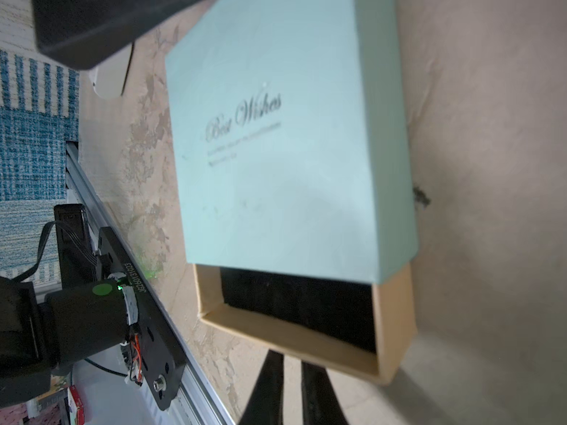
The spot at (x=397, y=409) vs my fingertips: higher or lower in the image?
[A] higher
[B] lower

B

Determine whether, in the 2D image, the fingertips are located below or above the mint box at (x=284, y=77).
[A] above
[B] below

B

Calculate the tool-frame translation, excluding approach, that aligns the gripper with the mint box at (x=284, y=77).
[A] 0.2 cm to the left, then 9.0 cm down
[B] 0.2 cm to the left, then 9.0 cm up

B

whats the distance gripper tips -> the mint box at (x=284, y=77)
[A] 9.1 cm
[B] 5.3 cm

A

